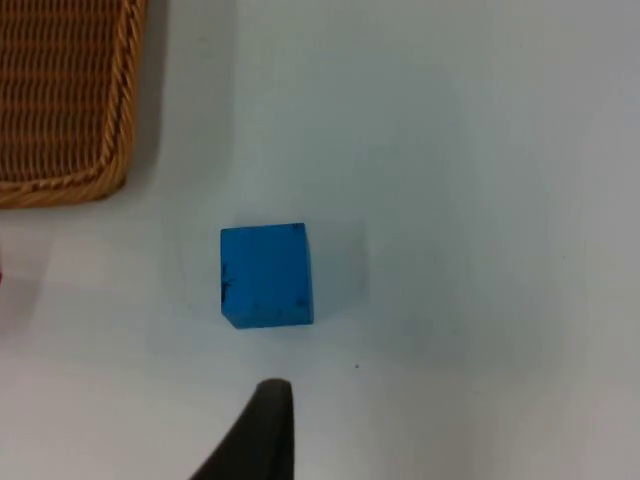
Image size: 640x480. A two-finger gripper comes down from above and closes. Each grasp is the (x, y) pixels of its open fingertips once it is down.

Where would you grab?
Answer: [[213, 285], [329, 277]]

